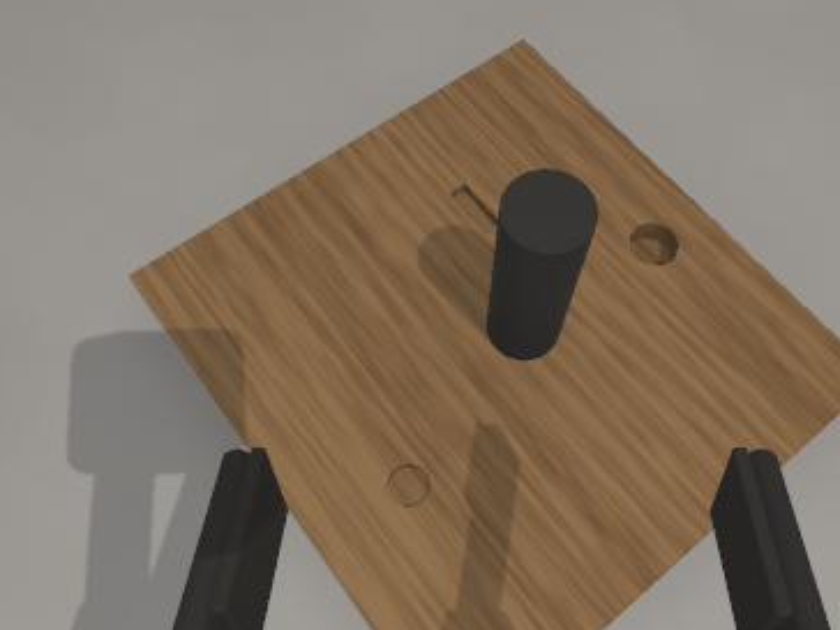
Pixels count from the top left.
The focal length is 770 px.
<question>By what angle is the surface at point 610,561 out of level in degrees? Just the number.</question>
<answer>0</answer>
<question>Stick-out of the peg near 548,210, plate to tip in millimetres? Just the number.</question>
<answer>63</answer>
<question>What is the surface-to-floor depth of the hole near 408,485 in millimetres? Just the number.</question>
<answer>3</answer>
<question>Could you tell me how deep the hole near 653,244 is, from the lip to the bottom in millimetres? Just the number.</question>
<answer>10</answer>
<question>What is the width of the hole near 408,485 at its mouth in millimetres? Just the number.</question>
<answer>12</answer>
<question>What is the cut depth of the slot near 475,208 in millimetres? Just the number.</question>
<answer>4</answer>
